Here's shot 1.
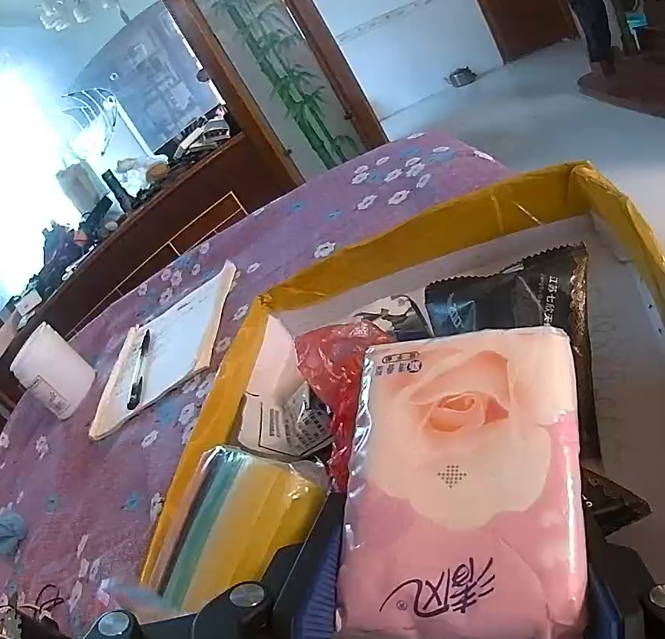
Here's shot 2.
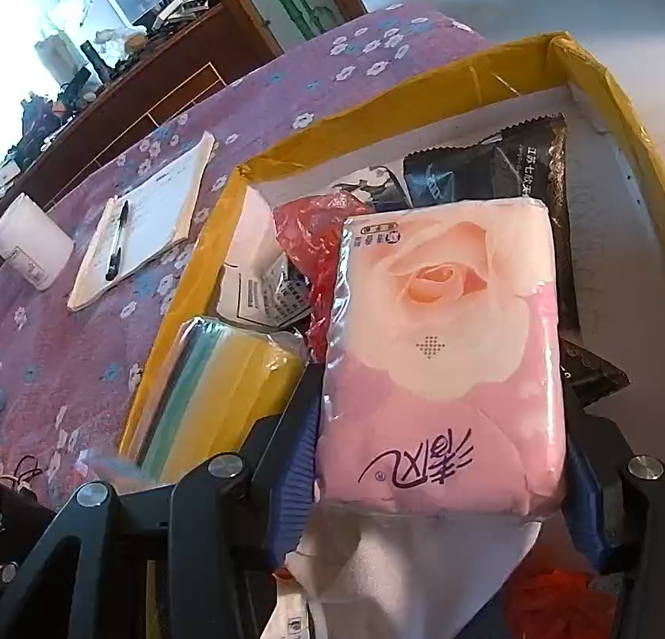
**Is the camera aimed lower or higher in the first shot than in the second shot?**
higher

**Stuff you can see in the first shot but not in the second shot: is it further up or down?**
up

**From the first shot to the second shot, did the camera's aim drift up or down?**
down

